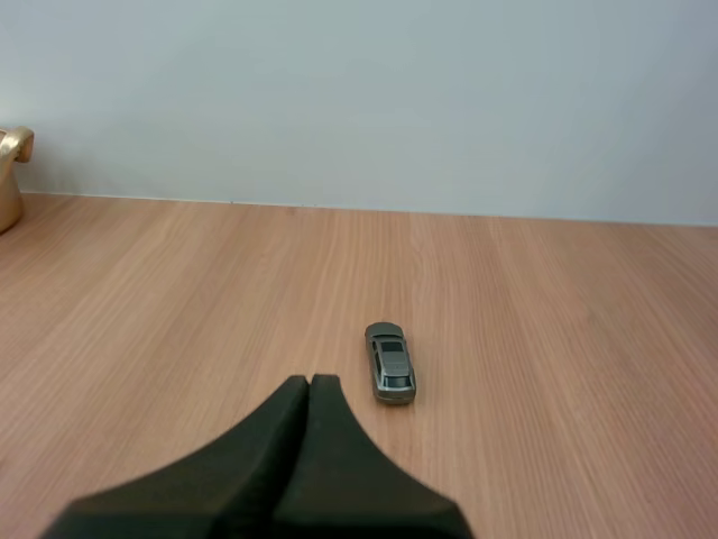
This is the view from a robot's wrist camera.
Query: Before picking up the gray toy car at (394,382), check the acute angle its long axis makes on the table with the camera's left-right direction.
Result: 83 degrees.
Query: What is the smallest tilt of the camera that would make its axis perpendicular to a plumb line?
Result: 35 degrees.
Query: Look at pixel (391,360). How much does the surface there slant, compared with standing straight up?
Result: 86 degrees.
